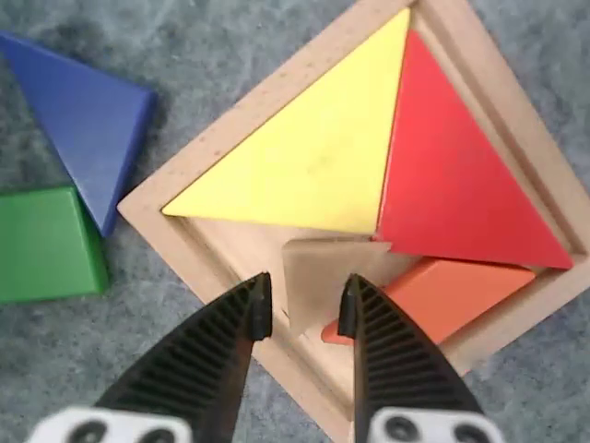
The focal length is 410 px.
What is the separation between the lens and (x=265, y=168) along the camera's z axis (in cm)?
13.4

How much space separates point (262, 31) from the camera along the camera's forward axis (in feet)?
0.433

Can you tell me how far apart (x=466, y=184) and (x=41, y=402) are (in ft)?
0.571

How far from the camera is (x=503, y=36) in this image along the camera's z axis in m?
0.136

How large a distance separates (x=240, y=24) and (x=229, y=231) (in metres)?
0.067

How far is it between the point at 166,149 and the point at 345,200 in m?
0.062

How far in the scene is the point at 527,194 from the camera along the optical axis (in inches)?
5.67

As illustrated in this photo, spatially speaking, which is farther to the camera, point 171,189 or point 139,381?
point 171,189

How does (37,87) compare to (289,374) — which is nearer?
(37,87)

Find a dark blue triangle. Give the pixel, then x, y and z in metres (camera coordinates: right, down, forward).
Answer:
(87, 114), at (-0.066, -0.032, 0.126)

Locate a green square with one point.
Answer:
[46,245]

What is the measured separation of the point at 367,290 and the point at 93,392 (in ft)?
0.373

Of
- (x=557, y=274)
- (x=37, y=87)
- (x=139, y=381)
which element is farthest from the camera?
(x=557, y=274)

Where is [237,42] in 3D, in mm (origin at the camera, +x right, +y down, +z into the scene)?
(-21, -57, 132)

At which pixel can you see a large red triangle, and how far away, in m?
[451, 184], 0.137 m

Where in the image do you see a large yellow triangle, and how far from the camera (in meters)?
(303, 166), 0.134 meters

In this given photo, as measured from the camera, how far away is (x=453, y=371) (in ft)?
0.294

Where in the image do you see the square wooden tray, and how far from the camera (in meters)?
(258, 111), 0.130 meters

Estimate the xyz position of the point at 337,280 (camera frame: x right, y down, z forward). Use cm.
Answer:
(1.1, 2.0, 14.2)

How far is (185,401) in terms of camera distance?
8.1 cm

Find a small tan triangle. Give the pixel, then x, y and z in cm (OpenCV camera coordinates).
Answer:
(323, 262), at (0.6, 1.3, 13.8)

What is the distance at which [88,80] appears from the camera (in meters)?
0.124

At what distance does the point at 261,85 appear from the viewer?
12.9 cm
